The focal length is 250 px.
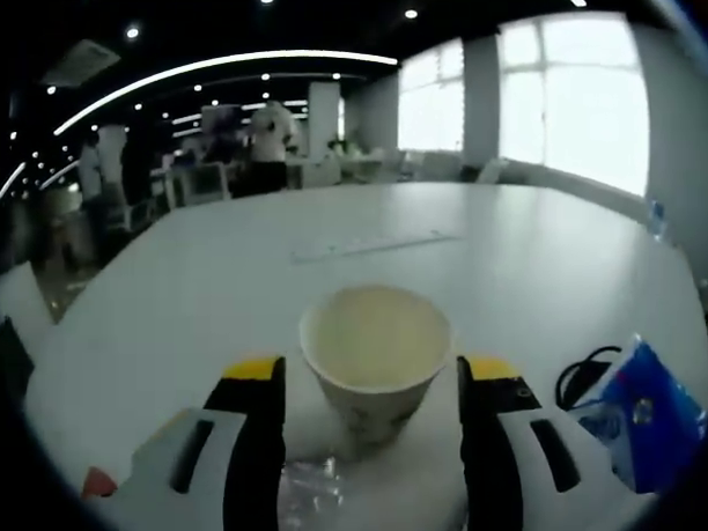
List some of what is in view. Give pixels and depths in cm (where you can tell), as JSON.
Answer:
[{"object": "cup", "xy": [375, 356]}, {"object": "cable", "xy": [582, 380]}, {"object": "packet", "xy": [638, 414]}, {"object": "table", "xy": [371, 262], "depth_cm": 34.0}]

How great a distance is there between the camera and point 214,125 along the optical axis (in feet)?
7.388

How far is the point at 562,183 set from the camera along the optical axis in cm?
159.6

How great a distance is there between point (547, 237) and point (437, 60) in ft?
12.519

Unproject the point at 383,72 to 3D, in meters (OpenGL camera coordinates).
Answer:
(0.551, 4.040, -3.959)

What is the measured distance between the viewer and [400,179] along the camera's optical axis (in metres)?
2.637

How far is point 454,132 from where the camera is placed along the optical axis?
2.849 m

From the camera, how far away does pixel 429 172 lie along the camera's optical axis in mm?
2379

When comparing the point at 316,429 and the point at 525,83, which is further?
the point at 525,83

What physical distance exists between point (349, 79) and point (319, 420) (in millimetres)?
6306

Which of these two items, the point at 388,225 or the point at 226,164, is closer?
the point at 388,225

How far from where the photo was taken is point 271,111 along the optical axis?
1982 millimetres

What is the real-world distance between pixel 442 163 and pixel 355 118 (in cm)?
397.9

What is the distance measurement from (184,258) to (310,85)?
5.673 metres

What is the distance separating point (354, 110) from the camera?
200.20 inches

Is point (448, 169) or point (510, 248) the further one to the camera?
point (448, 169)

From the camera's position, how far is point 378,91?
4303mm

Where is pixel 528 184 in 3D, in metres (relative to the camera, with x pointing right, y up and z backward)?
(1.821, 0.840, -2.005)
